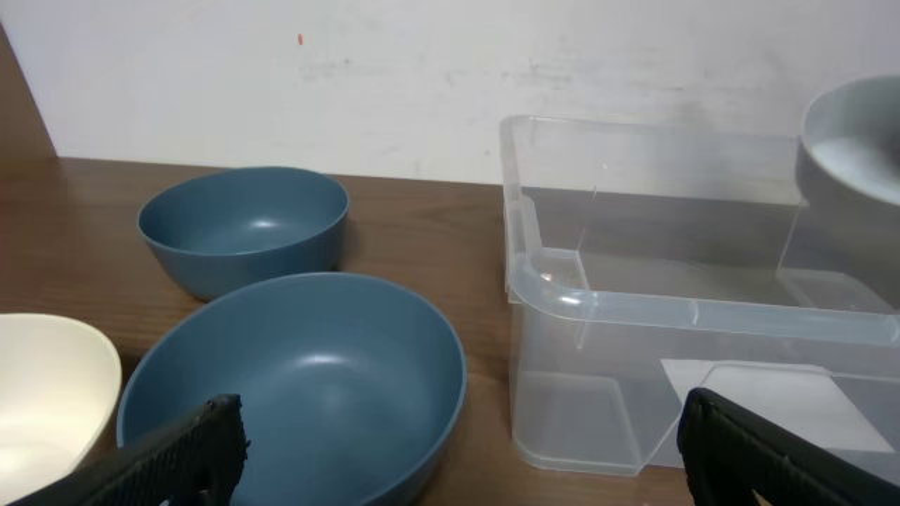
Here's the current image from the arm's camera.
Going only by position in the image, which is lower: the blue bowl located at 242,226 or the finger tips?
In the image, the finger tips appear lower than the blue bowl located at 242,226.
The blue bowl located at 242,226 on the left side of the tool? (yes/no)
Yes
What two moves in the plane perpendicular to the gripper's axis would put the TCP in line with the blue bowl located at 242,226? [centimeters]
Go 21.4 centimeters left and 10.6 centimeters down.
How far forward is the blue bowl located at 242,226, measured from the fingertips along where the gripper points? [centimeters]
The blue bowl located at 242,226: 35.5 centimeters.
